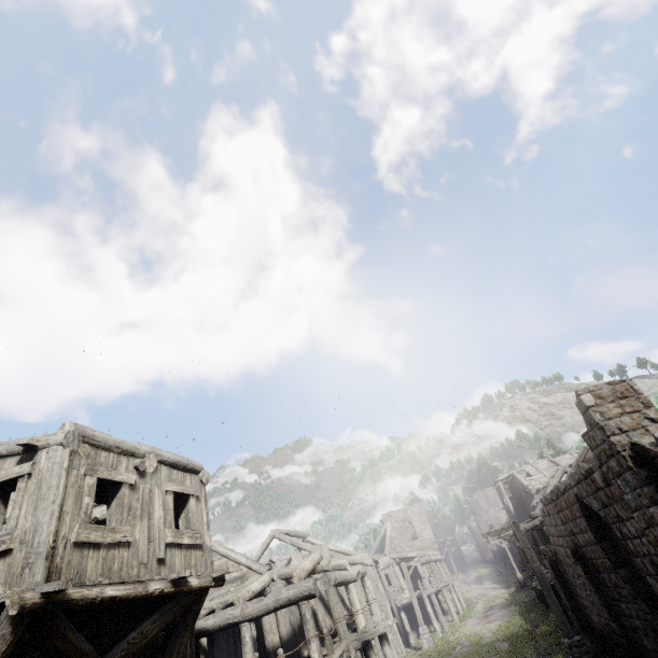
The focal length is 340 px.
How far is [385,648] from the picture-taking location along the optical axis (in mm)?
15667

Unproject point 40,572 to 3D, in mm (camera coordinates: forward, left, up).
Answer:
(5593, 4743, -3997)

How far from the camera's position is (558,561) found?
17320 mm

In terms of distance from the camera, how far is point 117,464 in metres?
7.95

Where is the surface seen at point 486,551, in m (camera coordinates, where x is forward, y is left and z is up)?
(65.01, -29.25, -41.70)

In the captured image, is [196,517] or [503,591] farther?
[503,591]

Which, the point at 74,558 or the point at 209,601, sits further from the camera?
the point at 209,601

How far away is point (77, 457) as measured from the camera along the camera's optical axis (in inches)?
279

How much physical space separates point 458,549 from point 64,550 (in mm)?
76991

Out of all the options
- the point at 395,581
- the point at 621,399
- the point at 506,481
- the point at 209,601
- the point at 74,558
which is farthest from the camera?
the point at 506,481

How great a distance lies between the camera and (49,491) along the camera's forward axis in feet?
20.7

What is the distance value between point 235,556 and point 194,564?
8175 mm

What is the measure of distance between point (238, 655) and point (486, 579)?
161 feet

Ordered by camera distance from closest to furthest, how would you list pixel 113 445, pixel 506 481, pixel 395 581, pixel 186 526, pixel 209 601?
pixel 113 445
pixel 186 526
pixel 209 601
pixel 395 581
pixel 506 481

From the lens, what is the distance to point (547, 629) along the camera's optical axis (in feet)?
61.0

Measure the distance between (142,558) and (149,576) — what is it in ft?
1.28

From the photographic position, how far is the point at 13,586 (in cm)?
559

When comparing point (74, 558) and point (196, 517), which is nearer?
point (74, 558)

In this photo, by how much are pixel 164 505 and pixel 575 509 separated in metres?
13.7

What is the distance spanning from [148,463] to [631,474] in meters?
11.4

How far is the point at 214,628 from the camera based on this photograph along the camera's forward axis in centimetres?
1241

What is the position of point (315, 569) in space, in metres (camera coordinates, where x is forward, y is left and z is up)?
(14.32, 0.61, -9.97)

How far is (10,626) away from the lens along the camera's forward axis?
17.0 feet
